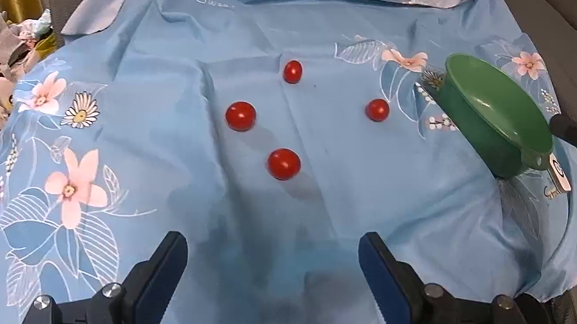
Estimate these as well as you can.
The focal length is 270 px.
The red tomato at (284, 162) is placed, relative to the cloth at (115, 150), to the right in this shot.
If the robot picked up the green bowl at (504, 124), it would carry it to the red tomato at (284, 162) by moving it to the left in the frame.
